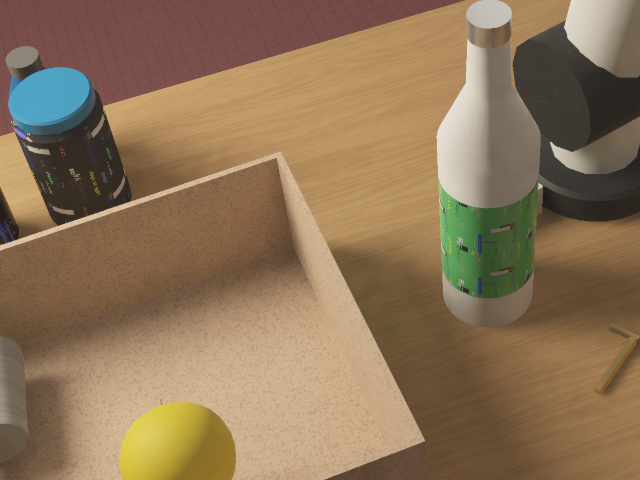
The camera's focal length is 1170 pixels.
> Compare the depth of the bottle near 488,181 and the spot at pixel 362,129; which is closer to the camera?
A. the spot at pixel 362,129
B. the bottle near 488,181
B. the bottle near 488,181
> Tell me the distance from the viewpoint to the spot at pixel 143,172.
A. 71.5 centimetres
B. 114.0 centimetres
B. 114.0 centimetres
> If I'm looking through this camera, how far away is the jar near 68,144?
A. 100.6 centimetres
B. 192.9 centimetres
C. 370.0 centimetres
A. 100.6 centimetres
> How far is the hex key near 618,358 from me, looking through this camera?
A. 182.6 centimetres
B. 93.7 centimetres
B. 93.7 centimetres
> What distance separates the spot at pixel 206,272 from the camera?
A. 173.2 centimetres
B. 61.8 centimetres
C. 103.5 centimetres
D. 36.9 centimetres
C. 103.5 centimetres
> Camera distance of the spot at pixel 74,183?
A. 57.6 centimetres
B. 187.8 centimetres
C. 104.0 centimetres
C. 104.0 centimetres
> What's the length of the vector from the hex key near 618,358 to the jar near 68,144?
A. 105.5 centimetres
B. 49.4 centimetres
B. 49.4 centimetres
